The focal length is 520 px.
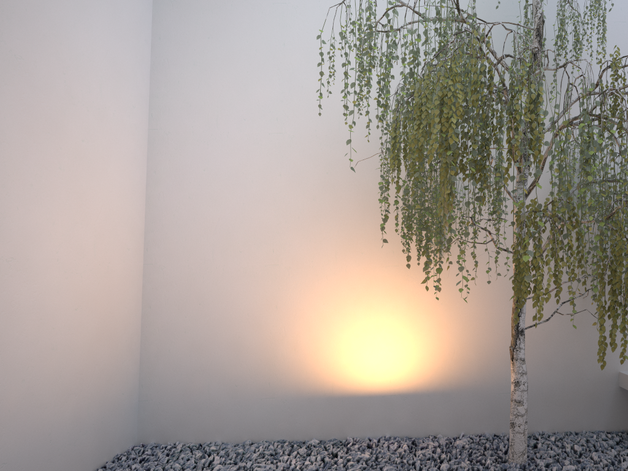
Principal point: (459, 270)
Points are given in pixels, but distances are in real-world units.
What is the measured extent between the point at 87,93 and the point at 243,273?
50.9 inches

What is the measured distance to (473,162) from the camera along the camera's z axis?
216 centimetres

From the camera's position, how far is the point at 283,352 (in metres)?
3.41

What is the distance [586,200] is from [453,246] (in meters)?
0.95

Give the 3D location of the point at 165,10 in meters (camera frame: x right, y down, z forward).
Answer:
(-1.96, -1.70, 3.38)

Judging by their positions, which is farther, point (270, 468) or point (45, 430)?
point (270, 468)

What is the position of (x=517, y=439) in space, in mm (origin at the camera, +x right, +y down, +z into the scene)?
(352, 968, 2955)

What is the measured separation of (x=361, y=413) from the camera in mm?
3450

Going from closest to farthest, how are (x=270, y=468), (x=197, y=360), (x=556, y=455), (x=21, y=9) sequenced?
(x=21, y=9), (x=270, y=468), (x=556, y=455), (x=197, y=360)

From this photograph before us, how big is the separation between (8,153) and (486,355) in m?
2.74

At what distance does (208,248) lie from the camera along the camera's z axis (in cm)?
337

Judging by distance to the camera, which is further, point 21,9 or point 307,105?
point 307,105

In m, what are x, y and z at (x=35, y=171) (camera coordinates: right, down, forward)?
(-1.94, -0.45, 2.35)

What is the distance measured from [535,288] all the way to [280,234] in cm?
201

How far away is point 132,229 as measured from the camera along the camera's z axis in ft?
10.5

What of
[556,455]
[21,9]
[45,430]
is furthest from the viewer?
[556,455]

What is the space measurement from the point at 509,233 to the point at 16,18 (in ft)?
9.10

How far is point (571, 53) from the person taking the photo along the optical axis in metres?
3.66

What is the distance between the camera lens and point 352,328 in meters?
3.46

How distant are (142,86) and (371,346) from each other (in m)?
2.23

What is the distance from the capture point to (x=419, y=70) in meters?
3.54

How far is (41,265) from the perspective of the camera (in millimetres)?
2401
